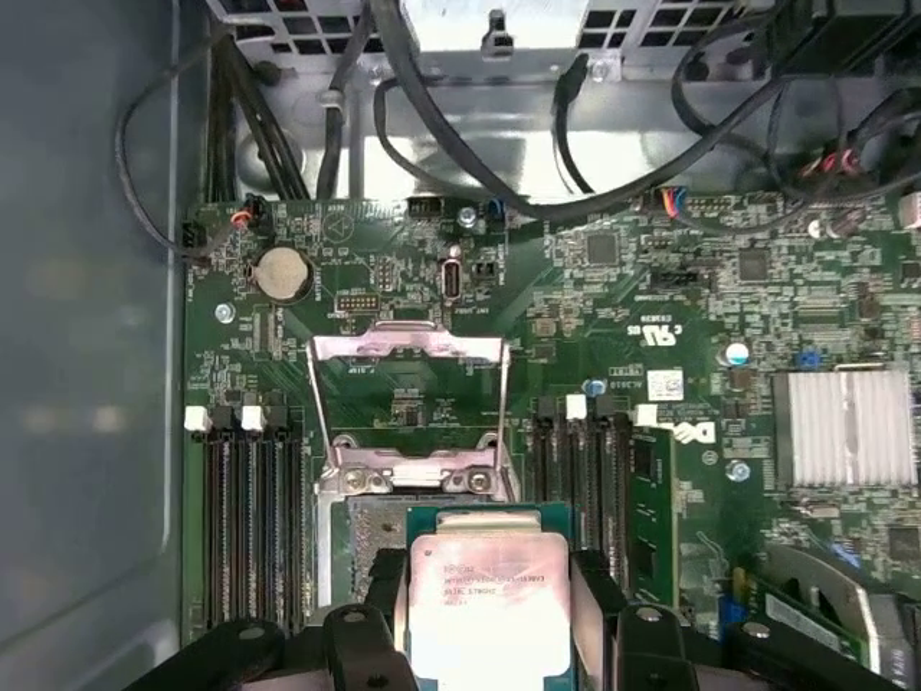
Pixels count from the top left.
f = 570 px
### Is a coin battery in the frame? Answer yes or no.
Yes

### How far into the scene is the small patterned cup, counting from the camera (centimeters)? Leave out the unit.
No small patterned cup in view

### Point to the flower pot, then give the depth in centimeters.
No flower pot visible

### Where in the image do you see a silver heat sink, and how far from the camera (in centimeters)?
(841, 423), 20.6 cm

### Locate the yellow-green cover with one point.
Can't see any yellow-green cover

